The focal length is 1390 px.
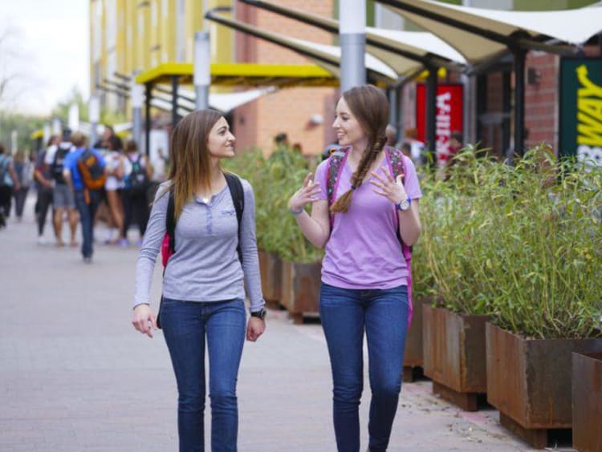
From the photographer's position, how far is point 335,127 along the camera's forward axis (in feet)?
18.9

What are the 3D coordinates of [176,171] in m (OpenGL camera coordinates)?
(-0.50, 0.22, -5.59)

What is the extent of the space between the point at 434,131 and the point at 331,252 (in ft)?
36.4

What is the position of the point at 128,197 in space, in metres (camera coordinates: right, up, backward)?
(-2.91, 0.48, -23.58)

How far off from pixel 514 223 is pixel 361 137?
5.59 ft

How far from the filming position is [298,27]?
36969 millimetres

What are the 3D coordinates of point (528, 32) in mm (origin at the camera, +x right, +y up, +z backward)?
(2186, 1862, -13383)

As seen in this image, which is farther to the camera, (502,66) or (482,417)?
(502,66)

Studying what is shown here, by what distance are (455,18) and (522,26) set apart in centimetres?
83

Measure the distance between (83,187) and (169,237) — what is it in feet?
46.1

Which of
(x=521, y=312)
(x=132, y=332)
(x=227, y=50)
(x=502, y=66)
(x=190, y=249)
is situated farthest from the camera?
(x=227, y=50)

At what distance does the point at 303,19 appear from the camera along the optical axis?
15812mm

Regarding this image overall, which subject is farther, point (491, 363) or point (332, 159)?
point (491, 363)

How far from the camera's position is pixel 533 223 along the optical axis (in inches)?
278

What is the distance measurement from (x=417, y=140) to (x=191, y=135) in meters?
15.9

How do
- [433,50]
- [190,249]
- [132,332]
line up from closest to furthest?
[190,249]
[132,332]
[433,50]

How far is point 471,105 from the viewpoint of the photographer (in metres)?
22.8

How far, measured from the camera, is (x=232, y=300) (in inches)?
218

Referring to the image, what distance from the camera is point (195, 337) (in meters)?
5.52

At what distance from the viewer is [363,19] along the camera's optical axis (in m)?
10.4

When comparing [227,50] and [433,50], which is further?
[227,50]

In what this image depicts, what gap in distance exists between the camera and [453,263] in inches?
317

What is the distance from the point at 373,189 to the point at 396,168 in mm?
183
